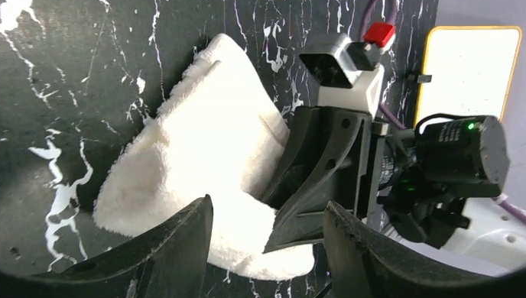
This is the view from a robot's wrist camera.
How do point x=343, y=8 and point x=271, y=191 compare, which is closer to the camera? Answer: Point x=271, y=191
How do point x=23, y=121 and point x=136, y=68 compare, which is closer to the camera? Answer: Point x=23, y=121
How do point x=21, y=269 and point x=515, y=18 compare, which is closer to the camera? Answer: Point x=21, y=269
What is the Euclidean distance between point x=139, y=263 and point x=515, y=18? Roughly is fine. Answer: About 80 cm
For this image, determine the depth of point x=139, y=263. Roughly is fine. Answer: About 8 cm
